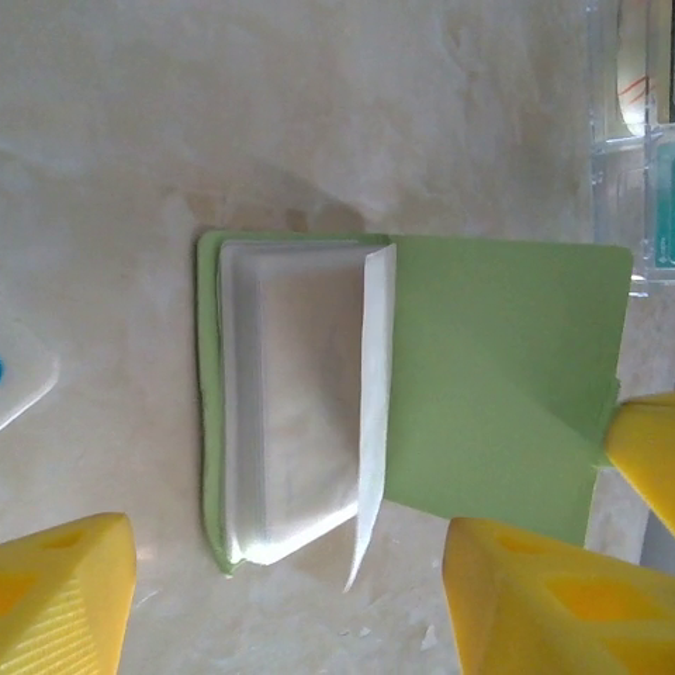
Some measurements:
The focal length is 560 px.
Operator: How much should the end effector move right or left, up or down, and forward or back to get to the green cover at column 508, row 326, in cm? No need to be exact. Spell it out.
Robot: seven centimetres right, then zero centimetres up, then nine centimetres forward
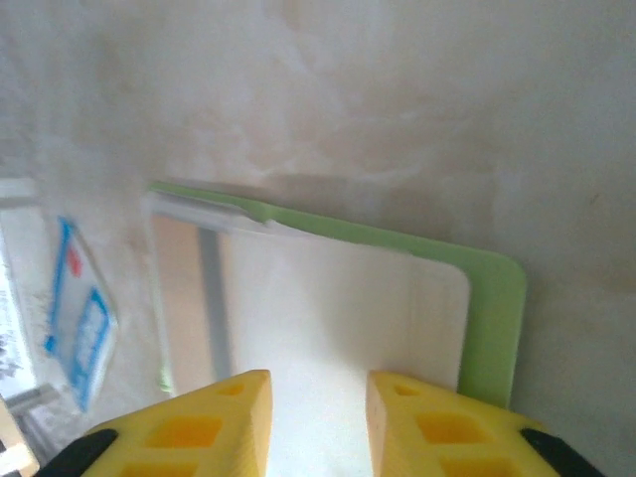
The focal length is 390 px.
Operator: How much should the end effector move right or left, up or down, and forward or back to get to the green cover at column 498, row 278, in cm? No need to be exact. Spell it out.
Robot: four centimetres right, then three centimetres up, then zero centimetres forward
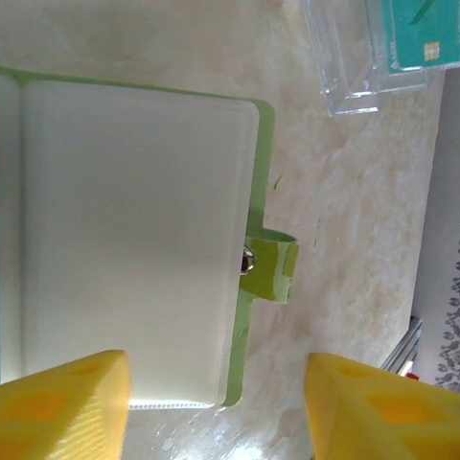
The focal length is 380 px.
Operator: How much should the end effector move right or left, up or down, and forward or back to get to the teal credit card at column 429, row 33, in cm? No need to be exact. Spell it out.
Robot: thirteen centimetres right, then eight centimetres up, then nineteen centimetres forward
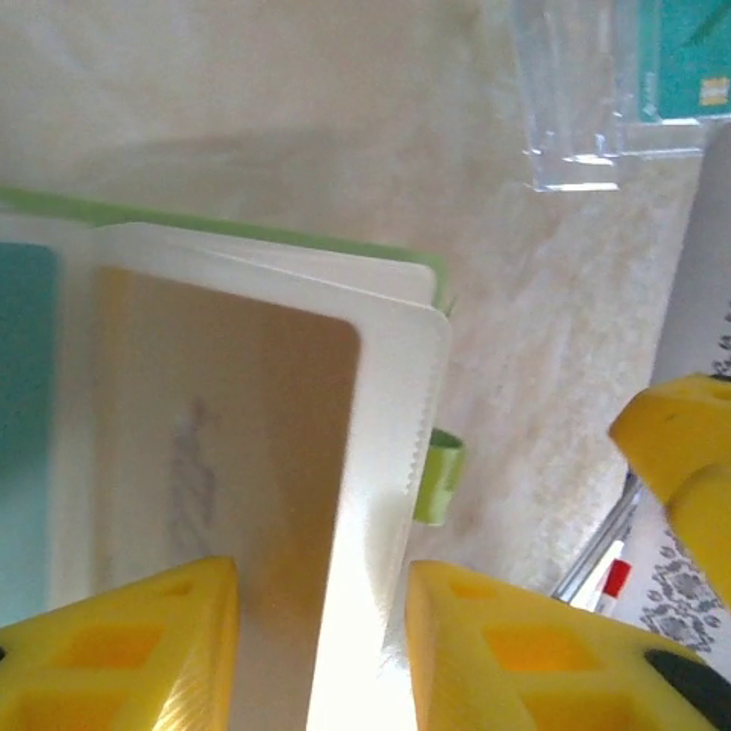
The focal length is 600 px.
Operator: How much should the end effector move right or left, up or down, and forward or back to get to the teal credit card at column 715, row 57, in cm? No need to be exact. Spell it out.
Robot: fourteen centimetres right, then eight centimetres up, then eighteen centimetres forward
